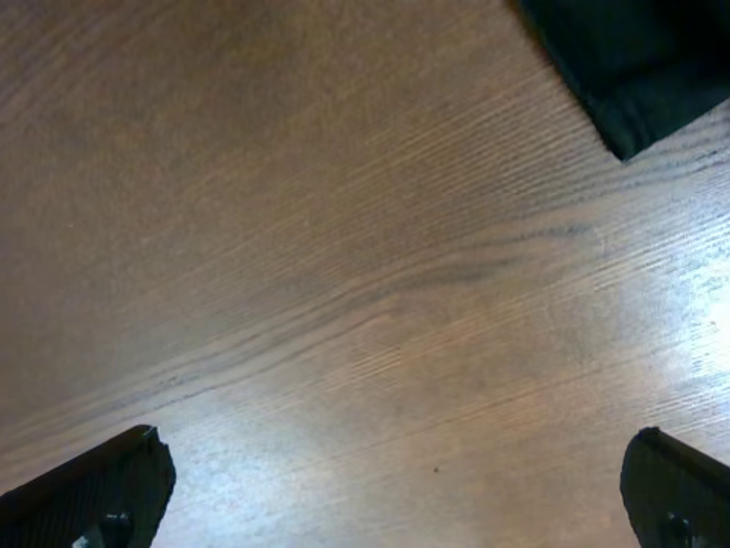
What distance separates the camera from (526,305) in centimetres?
24.0

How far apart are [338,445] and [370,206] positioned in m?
0.151

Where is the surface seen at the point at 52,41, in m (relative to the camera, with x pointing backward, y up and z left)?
(-0.233, 0.106, 0.142)

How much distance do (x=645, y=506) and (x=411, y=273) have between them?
16.7 centimetres

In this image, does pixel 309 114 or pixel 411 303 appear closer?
pixel 309 114

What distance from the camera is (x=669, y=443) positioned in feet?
0.261

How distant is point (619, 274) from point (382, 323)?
0.118m

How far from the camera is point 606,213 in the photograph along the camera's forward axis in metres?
0.214

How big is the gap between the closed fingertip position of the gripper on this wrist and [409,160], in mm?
154

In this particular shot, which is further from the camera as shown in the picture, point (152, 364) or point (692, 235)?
point (152, 364)

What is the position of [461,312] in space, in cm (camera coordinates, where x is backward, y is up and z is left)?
(-24.8, -2.0, -4.9)

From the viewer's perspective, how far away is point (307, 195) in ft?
0.783

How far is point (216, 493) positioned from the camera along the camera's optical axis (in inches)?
13.27

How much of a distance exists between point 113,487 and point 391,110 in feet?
0.586

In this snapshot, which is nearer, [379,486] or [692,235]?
[692,235]

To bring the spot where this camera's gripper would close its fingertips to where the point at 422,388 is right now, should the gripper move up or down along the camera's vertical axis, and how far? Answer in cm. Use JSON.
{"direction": "down", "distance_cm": 2.9}

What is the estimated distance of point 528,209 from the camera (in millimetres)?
221

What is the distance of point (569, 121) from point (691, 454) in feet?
0.532

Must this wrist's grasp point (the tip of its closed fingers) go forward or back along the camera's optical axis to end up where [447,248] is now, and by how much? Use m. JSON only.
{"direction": "forward", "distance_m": 0.141}

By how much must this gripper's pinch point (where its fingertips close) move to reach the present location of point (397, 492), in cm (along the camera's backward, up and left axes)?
(-21.2, -10.1, -1.5)

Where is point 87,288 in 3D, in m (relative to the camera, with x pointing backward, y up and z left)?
(-0.287, -0.008, 0.156)

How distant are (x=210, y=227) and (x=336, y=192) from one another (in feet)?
0.228

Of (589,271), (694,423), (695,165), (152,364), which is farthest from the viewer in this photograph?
(152,364)

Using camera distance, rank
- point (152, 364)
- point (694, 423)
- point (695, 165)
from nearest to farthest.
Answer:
1. point (695, 165)
2. point (694, 423)
3. point (152, 364)

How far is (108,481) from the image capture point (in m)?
0.080

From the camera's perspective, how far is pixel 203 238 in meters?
0.259

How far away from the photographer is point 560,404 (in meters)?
0.259
